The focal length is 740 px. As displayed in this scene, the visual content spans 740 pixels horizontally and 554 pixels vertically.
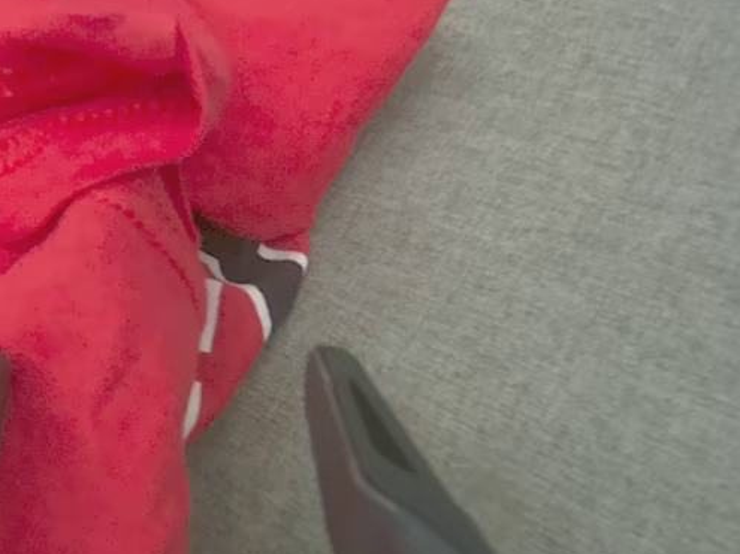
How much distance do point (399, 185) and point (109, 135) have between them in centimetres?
6.6

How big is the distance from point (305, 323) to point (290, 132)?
4.0 cm

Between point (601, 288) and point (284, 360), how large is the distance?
0.060 metres

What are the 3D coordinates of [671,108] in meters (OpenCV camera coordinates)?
(0.057, -0.034, 0.170)

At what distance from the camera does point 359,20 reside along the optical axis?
0.164 meters

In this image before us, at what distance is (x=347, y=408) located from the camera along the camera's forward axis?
0.312 ft

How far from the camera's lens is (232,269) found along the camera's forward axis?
0.515ft

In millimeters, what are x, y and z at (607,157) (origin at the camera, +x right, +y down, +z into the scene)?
(45, -24, 167)

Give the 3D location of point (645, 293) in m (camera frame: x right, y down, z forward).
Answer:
(0.047, 0.003, 0.152)

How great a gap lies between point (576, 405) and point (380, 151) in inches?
2.69

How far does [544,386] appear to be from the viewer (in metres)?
0.147

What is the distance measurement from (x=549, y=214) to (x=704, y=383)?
0.041 meters

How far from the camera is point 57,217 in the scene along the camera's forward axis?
128 mm

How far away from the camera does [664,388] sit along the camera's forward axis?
0.144 metres

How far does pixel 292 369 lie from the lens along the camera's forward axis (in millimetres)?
154

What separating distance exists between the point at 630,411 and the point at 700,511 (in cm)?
1.8

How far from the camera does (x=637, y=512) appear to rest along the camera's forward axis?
0.443 feet

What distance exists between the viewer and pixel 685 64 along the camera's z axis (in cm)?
17.6
